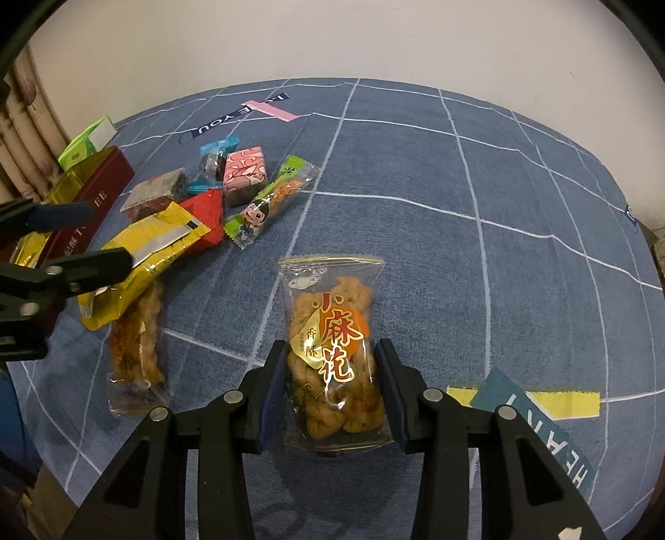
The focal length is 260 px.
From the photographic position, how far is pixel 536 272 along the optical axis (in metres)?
0.143

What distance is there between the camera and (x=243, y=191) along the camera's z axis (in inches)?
6.92

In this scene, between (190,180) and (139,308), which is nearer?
(139,308)

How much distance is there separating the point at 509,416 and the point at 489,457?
15 mm

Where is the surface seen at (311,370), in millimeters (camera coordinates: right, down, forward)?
(-9, 41, 101)

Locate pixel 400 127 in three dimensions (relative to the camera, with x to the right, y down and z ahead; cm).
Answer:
(7.2, -15.2, 23.7)

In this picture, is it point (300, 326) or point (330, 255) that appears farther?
point (330, 255)

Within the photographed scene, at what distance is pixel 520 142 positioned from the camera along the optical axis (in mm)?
233

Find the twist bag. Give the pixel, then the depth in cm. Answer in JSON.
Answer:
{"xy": [333, 345], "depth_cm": 10.6}

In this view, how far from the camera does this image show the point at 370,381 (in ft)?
0.328

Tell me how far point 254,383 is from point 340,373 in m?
0.036

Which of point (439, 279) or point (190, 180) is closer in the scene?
point (439, 279)

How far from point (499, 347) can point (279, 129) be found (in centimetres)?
28.0

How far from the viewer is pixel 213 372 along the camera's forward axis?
123 mm

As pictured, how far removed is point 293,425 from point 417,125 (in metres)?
0.289

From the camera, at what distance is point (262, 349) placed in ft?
0.424

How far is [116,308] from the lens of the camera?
0.107m

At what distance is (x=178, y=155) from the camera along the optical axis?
0.248 m
